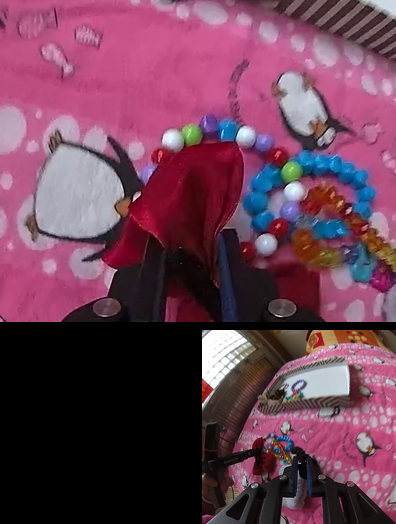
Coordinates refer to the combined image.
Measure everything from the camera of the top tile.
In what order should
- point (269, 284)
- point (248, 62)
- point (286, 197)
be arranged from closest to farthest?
point (269, 284), point (286, 197), point (248, 62)

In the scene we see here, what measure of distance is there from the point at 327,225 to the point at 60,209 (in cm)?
12.0

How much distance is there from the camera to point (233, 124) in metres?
0.165

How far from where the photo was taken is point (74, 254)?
5.25 inches

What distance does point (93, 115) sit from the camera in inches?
5.94

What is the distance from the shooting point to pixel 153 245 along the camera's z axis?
106 mm

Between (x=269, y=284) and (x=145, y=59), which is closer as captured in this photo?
(x=269, y=284)

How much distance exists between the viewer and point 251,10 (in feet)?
0.642

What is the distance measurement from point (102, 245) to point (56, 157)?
41mm

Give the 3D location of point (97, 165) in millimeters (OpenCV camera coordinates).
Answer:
(-41, 2, 146)

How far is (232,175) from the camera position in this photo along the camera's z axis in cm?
12.2

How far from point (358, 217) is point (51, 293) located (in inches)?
5.61

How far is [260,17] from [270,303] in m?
0.164

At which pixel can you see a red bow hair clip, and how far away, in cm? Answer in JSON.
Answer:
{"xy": [189, 192], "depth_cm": 11.5}

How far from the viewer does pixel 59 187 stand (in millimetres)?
138

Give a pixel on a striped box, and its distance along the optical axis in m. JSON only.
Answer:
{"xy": [318, 0], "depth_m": 0.184}

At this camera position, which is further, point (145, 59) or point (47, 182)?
point (145, 59)

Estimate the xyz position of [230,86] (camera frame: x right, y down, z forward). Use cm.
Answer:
(1.6, -3.7, 17.6)

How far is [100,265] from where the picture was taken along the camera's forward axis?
13.6cm
